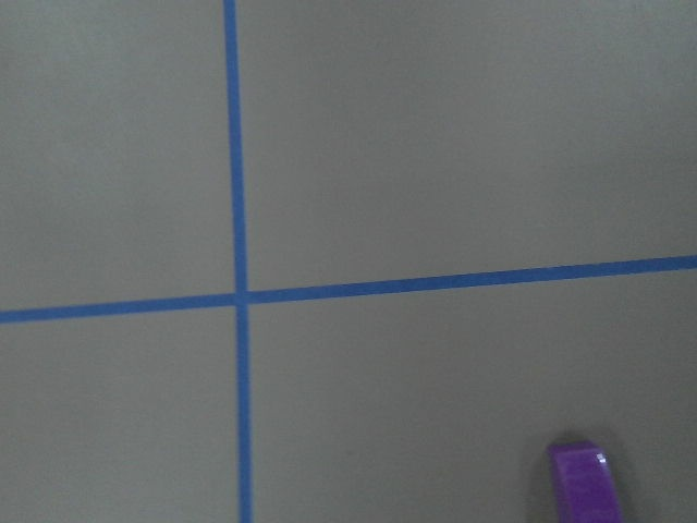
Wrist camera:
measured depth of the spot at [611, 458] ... 34.3 centimeters
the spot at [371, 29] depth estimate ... 38.2 centimeters
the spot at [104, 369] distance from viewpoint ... 35.5 centimeters
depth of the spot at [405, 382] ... 35.1 centimeters
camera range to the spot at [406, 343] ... 35.4 centimeters
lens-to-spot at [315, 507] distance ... 34.2 centimeters
